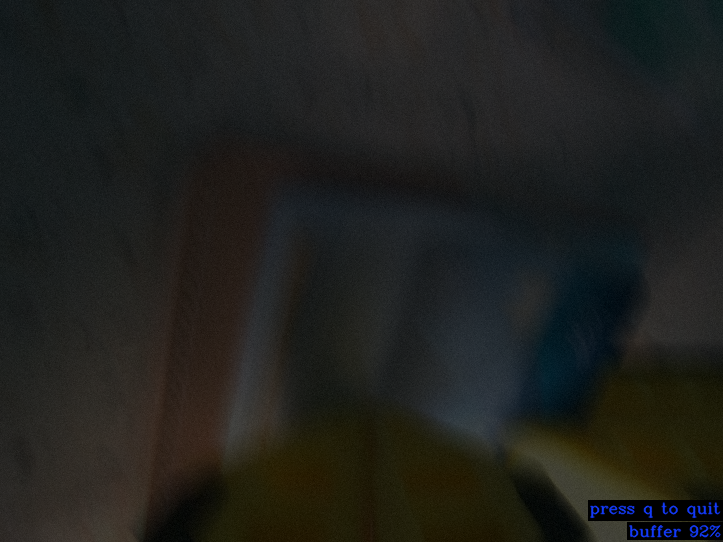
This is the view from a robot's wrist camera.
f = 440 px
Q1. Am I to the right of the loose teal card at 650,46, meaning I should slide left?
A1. No

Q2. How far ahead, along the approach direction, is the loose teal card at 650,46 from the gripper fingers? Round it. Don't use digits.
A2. Four centimetres

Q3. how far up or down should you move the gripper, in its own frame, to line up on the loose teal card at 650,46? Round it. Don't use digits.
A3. Seven centimetres up

